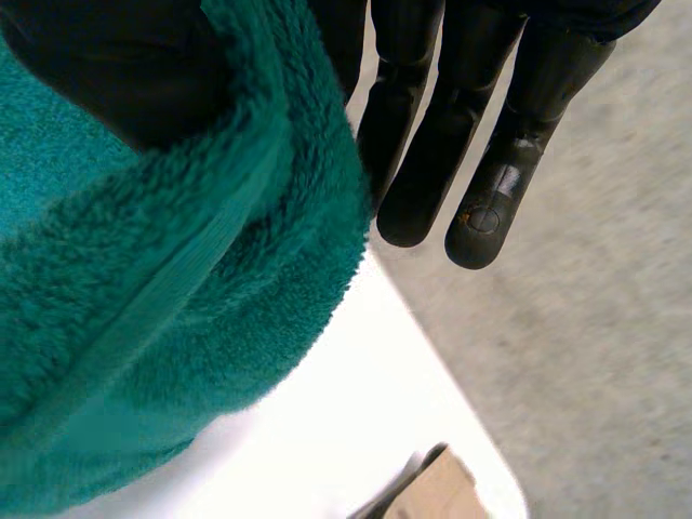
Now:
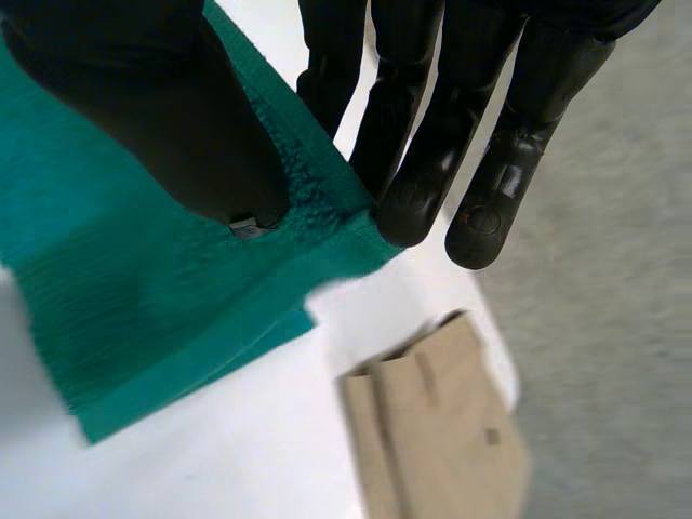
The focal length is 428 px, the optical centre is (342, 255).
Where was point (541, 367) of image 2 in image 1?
[547, 482]
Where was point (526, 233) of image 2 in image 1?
[502, 341]
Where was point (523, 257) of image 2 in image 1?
[505, 366]
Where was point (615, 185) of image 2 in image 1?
[577, 288]
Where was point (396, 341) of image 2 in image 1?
[381, 485]
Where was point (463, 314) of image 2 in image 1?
[445, 448]
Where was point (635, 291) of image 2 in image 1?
[622, 391]
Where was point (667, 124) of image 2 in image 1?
[609, 230]
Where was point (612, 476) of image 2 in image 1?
out of view
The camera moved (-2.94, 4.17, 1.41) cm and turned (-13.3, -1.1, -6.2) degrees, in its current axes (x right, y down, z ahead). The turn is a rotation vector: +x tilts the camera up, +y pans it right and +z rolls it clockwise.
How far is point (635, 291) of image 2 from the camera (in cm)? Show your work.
In image 1: (622, 391)
Lens distortion: small
Corrected for the turn = (622, 391) rotated by (13.3, 1.1, 6.2) degrees = (608, 317)
Disparity in x = 608 − 635 = -27 px
Pixels from centre = 608 − 342 = 266 px
Depth = (focal length × move right − pixels from centre × move ahead) / disparity = (428 × (-2.94) − 266 × 1.41) / (-27) = (-1258.32 − 375.06) / (-27) = -1633.38 / (-27) = 60.5 cm
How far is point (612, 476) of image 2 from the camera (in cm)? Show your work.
In image 1: out of view, so can't triangulate
Depth by eye ≈ 69.1 cm
